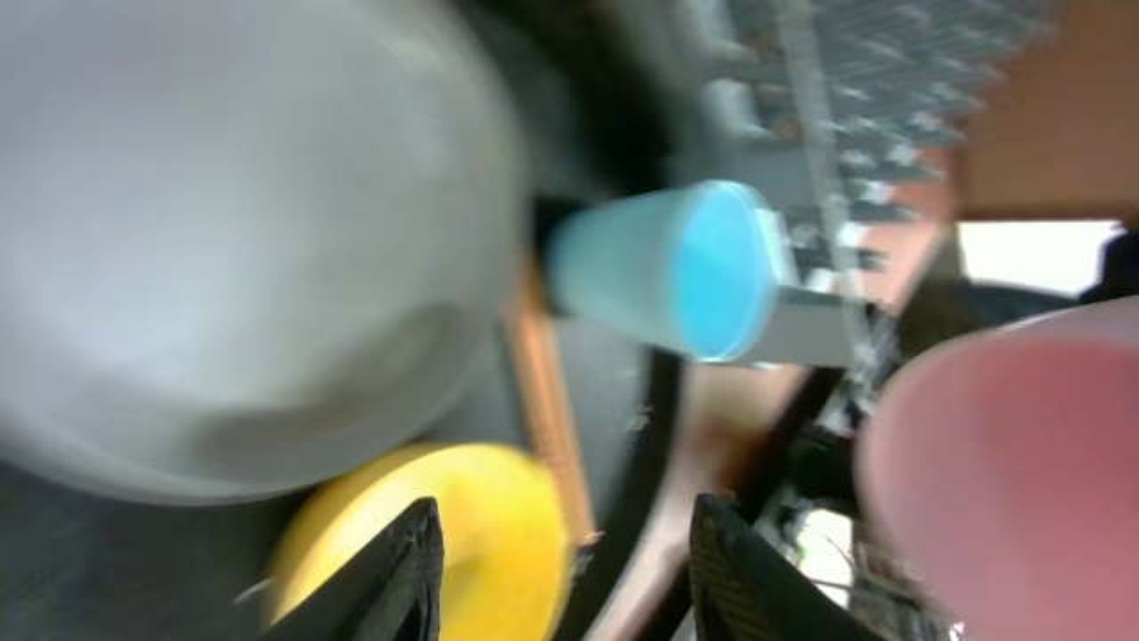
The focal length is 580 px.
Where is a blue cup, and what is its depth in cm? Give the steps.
Location: (670, 264)
Endpoints: (639, 339), (701, 183)
Size in the image = √((701 - 639)² + (339 - 183)²) = 168 px
Physical size ≈ 6.9 cm
Depth = focal length × physical size / size in the image = 580 × 6.9 / 168 = 23.8 cm
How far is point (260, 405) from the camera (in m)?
0.205
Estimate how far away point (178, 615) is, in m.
0.194
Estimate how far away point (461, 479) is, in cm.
24.8
